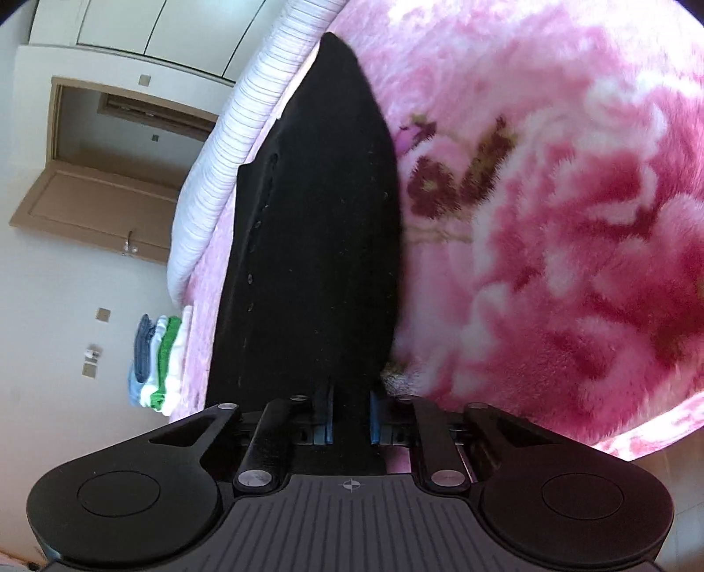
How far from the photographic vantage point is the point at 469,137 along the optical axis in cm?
17.1

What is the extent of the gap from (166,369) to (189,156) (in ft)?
9.662

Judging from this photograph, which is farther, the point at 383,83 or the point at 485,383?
the point at 383,83

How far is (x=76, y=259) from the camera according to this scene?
5.352ft

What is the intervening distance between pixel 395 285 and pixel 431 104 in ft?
0.472

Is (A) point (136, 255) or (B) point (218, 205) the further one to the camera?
(A) point (136, 255)

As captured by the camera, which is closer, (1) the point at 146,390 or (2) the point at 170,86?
(1) the point at 146,390

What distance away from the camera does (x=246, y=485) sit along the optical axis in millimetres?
54

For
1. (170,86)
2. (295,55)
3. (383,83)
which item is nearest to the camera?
(383,83)

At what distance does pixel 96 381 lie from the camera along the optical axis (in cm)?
149.4

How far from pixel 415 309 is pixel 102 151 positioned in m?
3.630

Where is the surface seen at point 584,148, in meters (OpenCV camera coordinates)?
(0.104, -0.070, 0.106)

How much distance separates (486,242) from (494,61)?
0.137 meters

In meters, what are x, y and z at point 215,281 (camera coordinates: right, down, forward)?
(-0.348, -0.061, 0.787)

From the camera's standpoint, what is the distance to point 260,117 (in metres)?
0.703

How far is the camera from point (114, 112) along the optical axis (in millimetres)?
2055

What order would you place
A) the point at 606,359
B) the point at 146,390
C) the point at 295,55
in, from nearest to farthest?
the point at 606,359 → the point at 295,55 → the point at 146,390

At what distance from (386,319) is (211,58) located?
2.222 meters

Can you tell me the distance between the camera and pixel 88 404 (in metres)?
1.402

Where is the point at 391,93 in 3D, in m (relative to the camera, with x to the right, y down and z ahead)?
(0.038, -0.201, 0.262)

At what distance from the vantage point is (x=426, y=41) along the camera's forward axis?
232mm

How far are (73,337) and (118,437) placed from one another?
2.234ft

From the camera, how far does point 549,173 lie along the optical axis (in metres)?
0.122
